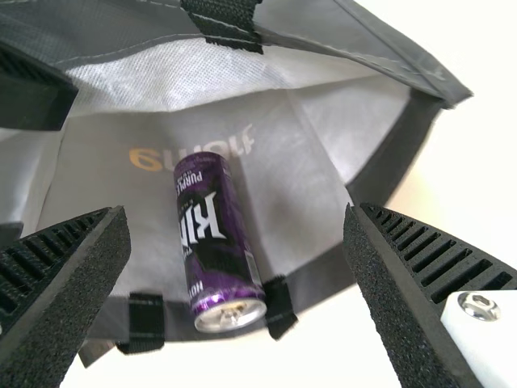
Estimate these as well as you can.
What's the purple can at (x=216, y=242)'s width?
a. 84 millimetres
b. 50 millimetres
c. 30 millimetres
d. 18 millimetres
b. 50 millimetres
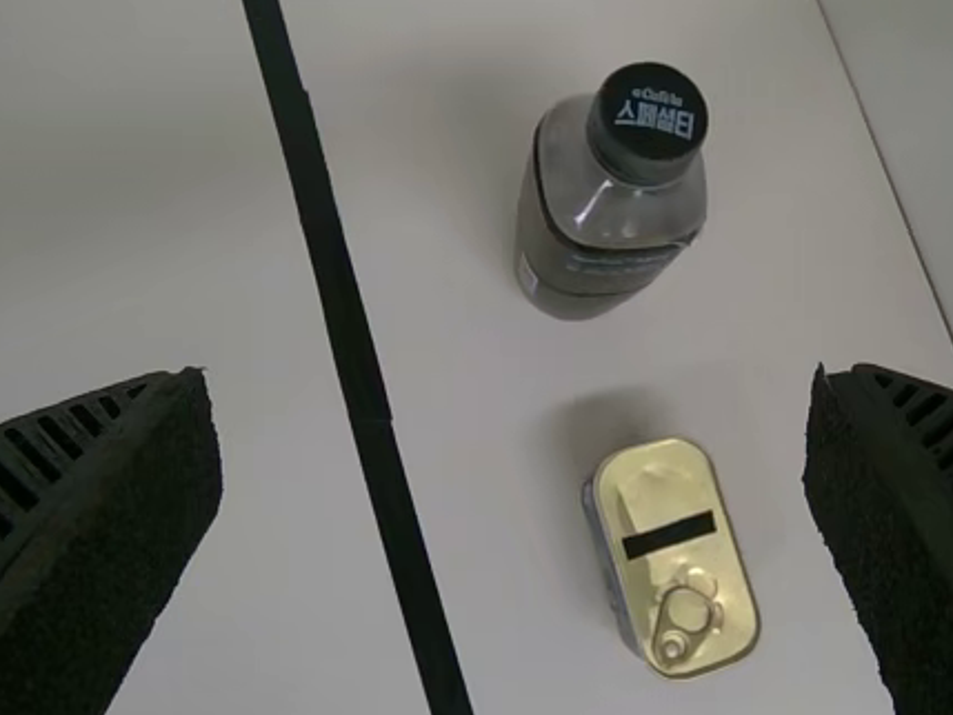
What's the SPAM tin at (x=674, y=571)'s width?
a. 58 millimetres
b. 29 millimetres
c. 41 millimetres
a. 58 millimetres
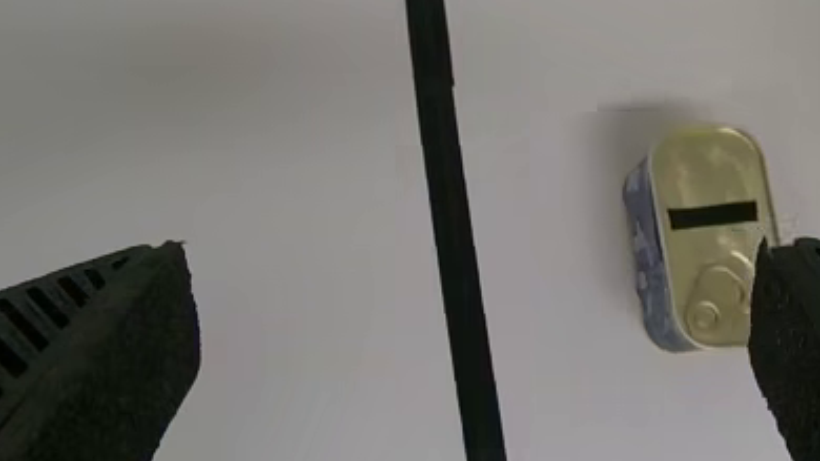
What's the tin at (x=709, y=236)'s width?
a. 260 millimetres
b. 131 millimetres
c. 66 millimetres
c. 66 millimetres
